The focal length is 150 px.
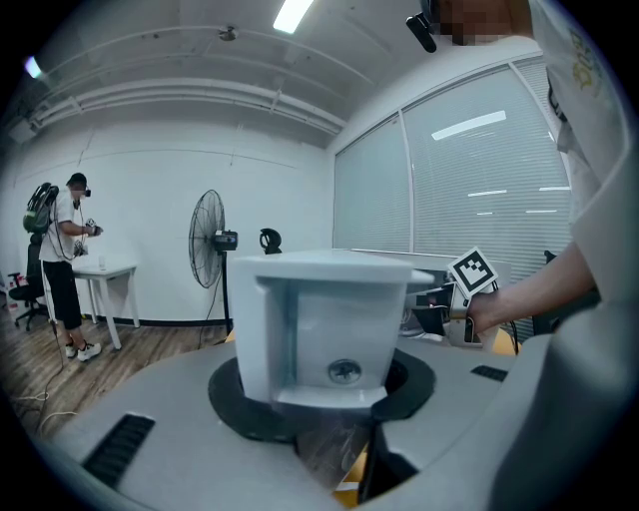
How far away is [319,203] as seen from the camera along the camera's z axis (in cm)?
208.5

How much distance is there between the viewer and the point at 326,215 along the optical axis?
6.900 ft

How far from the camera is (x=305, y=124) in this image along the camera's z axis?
199.4 centimetres

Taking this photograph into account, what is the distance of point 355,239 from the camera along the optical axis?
1607 mm

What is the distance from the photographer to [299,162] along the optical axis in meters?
1.962

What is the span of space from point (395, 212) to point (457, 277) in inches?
45.40

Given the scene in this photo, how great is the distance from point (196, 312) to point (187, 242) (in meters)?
0.829

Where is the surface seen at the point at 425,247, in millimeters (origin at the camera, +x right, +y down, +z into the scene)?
(763, -52, 972)

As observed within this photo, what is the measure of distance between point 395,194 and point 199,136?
7.877 feet

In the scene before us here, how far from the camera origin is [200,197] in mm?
1408

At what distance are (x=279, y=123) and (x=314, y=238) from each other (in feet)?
6.013

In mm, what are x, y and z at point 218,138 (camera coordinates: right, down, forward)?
(-1315, -1489, 1428)

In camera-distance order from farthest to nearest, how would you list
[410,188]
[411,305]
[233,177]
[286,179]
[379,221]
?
[286,179] > [233,177] > [379,221] > [410,188] > [411,305]

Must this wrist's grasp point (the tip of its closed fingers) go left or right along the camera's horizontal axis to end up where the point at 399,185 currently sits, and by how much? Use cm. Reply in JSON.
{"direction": "right", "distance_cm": 66.6}

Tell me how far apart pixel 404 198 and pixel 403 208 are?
8.4cm

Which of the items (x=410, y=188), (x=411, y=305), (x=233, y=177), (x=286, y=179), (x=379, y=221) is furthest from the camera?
(x=286, y=179)

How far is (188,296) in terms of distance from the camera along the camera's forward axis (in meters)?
1.373

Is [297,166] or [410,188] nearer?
[410,188]

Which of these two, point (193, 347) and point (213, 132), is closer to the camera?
point (193, 347)

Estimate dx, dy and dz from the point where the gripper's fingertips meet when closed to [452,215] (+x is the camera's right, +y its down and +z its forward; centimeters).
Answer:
(86.7, -31.4, 69.0)

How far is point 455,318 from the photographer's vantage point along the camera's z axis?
18.4cm

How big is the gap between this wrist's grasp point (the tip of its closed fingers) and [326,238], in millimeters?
1971

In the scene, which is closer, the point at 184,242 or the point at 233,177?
the point at 184,242

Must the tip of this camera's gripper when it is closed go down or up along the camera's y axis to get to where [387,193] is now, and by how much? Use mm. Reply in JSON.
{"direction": "up", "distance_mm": 609}

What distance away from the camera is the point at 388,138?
3.915 ft

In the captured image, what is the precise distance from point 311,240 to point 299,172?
38.67 inches

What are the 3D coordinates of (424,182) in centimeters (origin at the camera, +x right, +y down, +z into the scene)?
(78.9, -54.9, 95.3)
